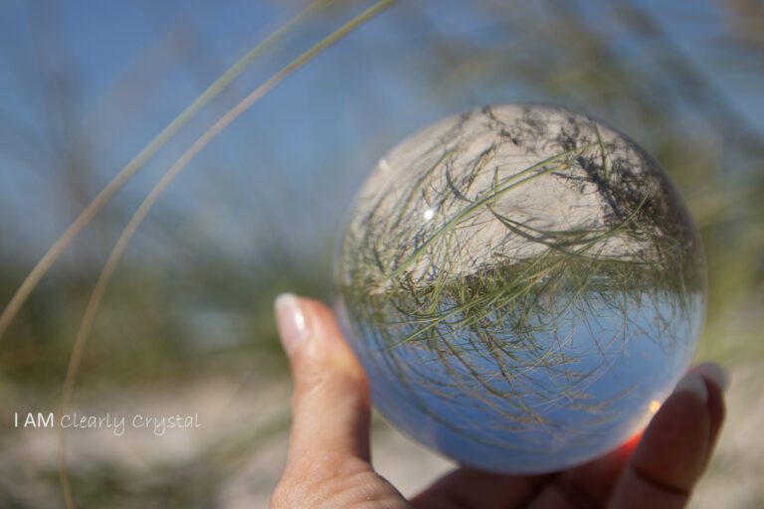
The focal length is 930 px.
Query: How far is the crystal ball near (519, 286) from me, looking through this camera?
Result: 19 cm
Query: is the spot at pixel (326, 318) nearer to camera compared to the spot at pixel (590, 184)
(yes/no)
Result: no
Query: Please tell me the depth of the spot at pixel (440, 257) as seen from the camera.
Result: 20 cm
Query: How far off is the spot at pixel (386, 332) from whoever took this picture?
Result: 21 cm
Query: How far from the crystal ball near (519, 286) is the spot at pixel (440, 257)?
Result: 2 cm
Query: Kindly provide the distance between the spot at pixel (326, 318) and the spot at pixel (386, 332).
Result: 4 cm
